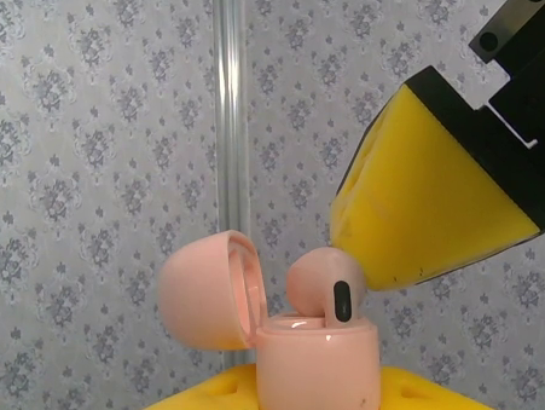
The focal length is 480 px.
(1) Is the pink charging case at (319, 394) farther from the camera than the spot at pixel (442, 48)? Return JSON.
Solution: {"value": false}
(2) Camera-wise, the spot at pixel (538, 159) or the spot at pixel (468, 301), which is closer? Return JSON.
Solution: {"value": "spot at pixel (538, 159)"}
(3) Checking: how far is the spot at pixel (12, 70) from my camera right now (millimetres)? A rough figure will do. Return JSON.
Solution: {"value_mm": 553}
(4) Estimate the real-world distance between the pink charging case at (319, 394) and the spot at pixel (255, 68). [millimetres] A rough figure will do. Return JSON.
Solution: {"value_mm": 803}
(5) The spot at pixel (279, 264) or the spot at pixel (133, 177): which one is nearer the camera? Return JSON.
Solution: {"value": "spot at pixel (133, 177)"}
